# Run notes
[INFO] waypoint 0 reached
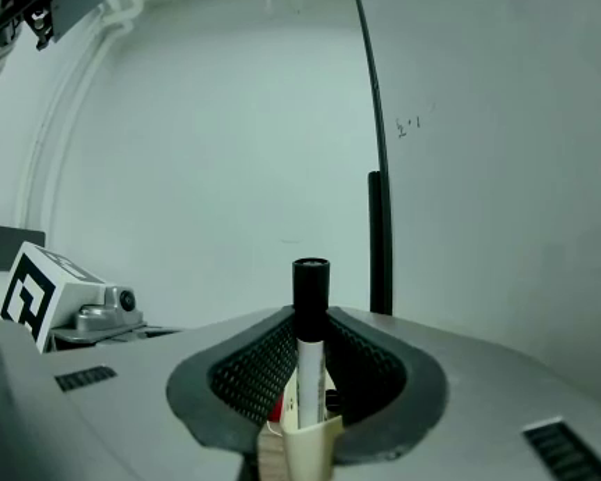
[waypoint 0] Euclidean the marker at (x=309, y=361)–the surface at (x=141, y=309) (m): 1.7
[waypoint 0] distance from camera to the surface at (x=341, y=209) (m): 1.3
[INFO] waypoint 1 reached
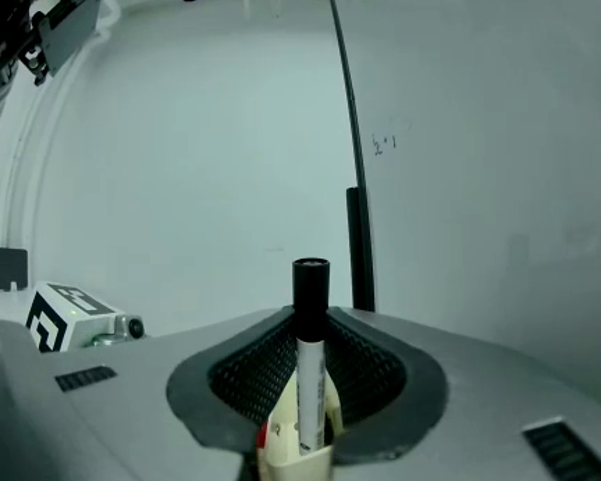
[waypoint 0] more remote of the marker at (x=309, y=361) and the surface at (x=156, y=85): surface at (x=156, y=85)
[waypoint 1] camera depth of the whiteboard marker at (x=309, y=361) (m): 0.1
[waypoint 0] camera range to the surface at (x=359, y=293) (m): 1.3
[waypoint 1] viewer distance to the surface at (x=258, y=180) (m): 1.3
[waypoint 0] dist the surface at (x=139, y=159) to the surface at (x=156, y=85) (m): 0.7
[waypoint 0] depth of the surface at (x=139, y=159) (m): 1.3
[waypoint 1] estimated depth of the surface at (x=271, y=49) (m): 1.3
